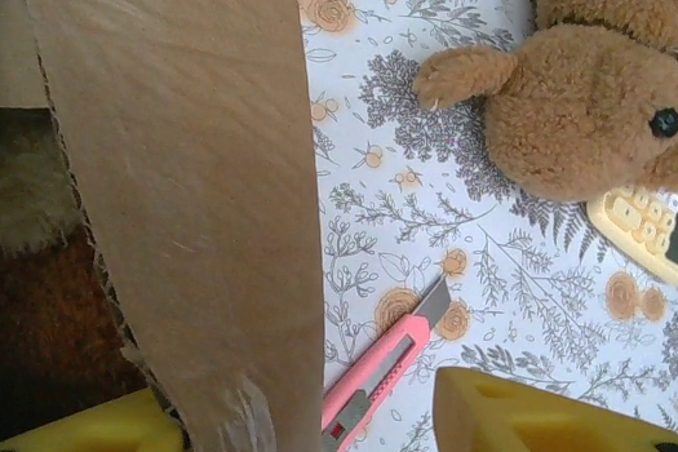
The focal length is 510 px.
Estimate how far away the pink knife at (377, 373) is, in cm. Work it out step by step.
Real span ≈ 2.8 cm
Opposite edges: (358, 358), (394, 386)
Span in pixels = √((394 - 358)² + (386 - 358)²) = 46 px
Distance = focal length · real span / span in pixels = 510 · 2.8 / 46 = 31.0 cm
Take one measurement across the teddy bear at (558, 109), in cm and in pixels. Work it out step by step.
Real span ≈ 11.3 cm
Opposite edges: (540, 31), (579, 201)
Span in pixels = √((579 - 540)² + (201 - 31)²) = 174 px
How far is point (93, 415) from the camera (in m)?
0.073
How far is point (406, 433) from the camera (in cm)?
32.3
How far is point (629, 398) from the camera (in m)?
0.412
